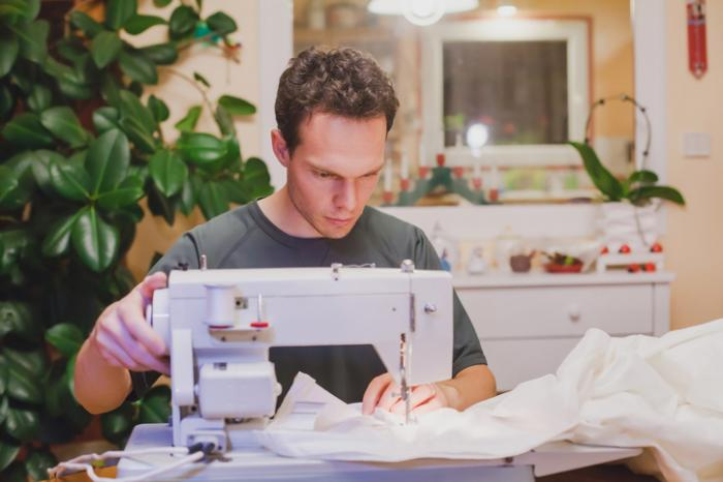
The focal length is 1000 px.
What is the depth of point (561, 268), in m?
3.395
